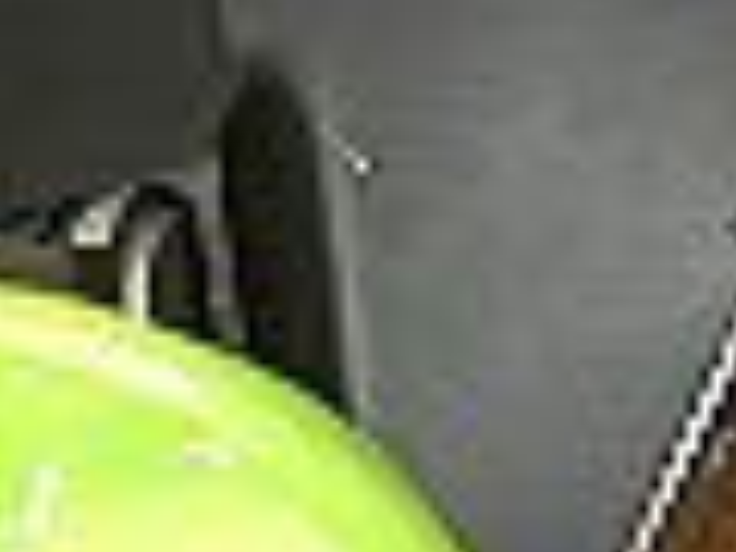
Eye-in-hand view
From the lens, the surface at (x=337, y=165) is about 43.6 cm away.
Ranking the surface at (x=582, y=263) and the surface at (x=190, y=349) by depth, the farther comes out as the surface at (x=582, y=263).
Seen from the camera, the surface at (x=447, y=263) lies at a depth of 42.2 cm.
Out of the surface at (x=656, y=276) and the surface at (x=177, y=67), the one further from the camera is the surface at (x=177, y=67).
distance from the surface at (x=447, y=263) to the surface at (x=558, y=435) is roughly 7.6 cm
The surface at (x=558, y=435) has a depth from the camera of 39.9 cm.
